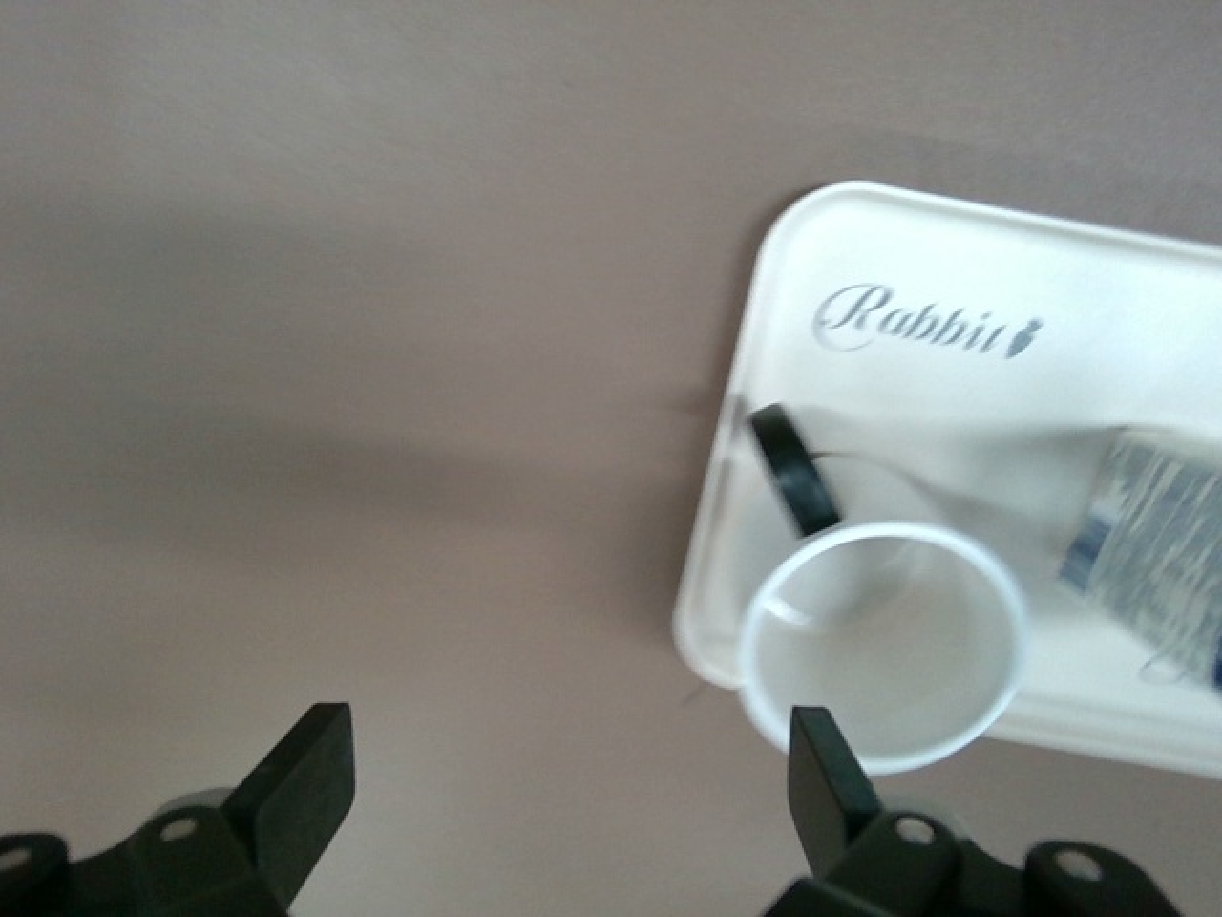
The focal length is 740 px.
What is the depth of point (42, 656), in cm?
36.8
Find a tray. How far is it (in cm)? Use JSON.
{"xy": [974, 344], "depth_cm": 29.2}
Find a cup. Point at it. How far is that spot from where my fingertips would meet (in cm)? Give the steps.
Where the fingertips would meet: at (570, 746), depth ~ 16.4 cm
Cup: at (888, 621), depth ~ 31.7 cm
Ahead = object depth - fingertip depth = 31.7 - 16.4 = 15.3 cm
Right of the fingertips ~ 12.7 cm
Down from the fingertips ~ 0.4 cm
Total distance = sqrt(ahead**2 + right**2 + down**2) = sqrt(15.3**2 + 12.7**2 + 0.4**2) = 19.9 cm
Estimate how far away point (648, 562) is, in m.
0.334
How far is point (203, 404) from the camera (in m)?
0.321
